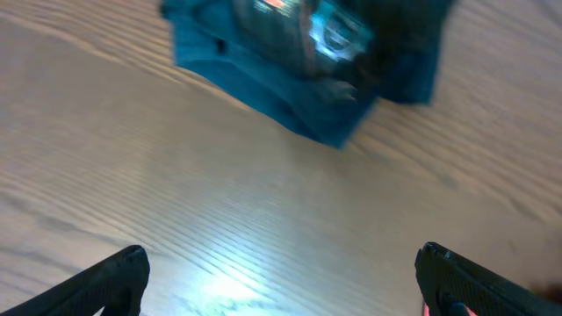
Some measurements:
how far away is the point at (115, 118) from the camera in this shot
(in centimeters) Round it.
The depth is 33 cm.
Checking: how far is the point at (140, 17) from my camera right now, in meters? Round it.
That's 0.34 m.
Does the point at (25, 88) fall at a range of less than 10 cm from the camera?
no
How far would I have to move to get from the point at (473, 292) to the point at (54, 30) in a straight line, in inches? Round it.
Around 18 in.
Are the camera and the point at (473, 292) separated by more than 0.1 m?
no
